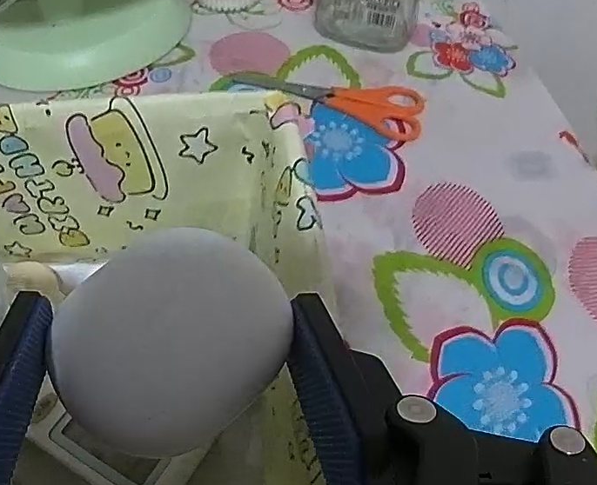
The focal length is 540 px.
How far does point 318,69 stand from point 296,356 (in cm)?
28.1

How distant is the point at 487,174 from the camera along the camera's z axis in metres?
0.307

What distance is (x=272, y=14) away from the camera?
400 millimetres

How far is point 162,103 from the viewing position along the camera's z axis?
0.175m

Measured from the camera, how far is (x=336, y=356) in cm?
10.1

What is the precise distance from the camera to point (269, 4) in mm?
412

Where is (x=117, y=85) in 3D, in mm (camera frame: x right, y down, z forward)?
(-119, -105, 332)

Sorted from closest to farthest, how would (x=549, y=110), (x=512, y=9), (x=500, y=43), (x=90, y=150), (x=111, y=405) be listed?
(x=111, y=405)
(x=90, y=150)
(x=549, y=110)
(x=500, y=43)
(x=512, y=9)

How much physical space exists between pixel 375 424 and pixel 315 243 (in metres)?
0.068

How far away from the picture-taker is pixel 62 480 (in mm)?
179

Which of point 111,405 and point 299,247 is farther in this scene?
point 299,247

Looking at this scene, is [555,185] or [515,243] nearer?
[515,243]

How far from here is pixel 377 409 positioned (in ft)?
0.287

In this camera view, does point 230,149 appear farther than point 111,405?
Yes

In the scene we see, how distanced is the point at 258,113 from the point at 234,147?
0.055 feet

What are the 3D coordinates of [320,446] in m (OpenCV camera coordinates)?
(0.006, 0.038, 0.096)

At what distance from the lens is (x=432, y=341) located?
0.781 ft

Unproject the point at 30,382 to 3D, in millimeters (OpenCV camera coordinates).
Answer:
(-52, 30, 95)

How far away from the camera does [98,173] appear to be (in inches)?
7.46

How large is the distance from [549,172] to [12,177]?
30.0 cm

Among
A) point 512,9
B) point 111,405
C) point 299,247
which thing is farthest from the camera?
point 512,9

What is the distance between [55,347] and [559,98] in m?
0.689
